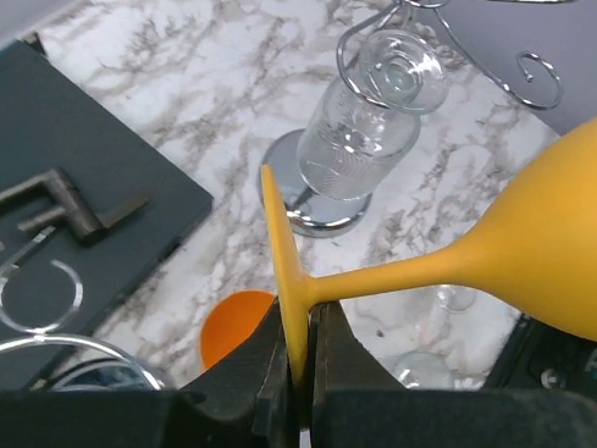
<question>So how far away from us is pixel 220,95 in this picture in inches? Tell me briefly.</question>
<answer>Somewhere near 25.3 inches.</answer>
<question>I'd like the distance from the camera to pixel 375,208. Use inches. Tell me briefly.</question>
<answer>Looks like 24.7 inches.</answer>
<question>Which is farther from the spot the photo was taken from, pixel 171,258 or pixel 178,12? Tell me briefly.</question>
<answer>That would be pixel 178,12.</answer>
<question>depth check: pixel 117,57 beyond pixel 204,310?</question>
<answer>yes</answer>
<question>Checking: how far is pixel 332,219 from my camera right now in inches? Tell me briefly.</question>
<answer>I'd estimate 23.9 inches.</answer>
